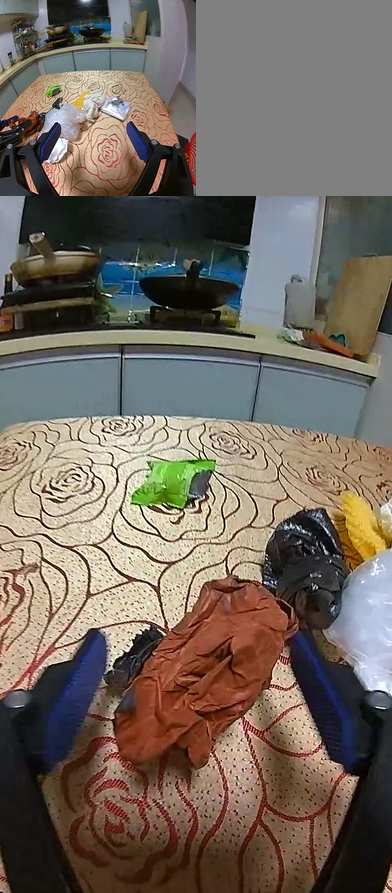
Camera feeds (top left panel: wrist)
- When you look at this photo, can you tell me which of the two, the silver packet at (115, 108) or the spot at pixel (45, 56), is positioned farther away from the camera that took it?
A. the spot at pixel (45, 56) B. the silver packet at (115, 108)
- A.
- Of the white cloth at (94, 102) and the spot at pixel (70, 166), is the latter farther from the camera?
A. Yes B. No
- B.
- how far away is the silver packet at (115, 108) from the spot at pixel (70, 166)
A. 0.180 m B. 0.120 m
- A.
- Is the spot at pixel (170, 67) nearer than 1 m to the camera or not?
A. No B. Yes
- B.
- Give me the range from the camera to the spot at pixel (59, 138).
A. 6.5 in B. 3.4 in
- A.
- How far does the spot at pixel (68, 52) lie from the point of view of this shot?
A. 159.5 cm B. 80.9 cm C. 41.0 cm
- B.
